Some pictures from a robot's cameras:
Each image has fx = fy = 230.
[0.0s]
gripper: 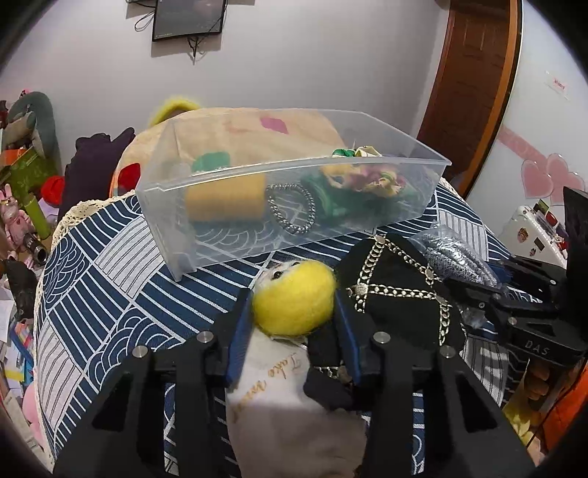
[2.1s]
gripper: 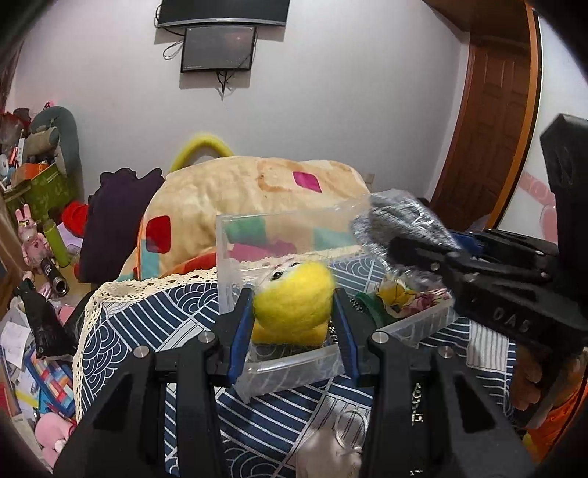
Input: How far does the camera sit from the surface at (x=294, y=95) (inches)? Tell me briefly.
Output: Maybe 47.0 inches.
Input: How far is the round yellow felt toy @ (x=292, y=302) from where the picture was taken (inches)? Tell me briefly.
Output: It's about 4.0 inches away.
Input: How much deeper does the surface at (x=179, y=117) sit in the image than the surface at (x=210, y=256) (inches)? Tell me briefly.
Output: Just about 23.7 inches.
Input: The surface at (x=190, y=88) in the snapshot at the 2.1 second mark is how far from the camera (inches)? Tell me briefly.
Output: Roughly 38.5 inches from the viewpoint.
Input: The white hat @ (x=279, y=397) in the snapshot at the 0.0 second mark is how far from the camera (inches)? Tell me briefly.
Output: 2.8 inches.
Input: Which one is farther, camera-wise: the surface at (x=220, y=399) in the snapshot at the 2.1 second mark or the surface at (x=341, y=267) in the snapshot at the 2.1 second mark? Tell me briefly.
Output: The surface at (x=341, y=267) in the snapshot at the 2.1 second mark is deeper.
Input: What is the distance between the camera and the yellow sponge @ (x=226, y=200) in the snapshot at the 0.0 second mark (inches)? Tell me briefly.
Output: Its depth is about 4.7 inches.
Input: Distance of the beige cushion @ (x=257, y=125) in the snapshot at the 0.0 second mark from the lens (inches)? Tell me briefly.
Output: Roughly 9.4 inches.
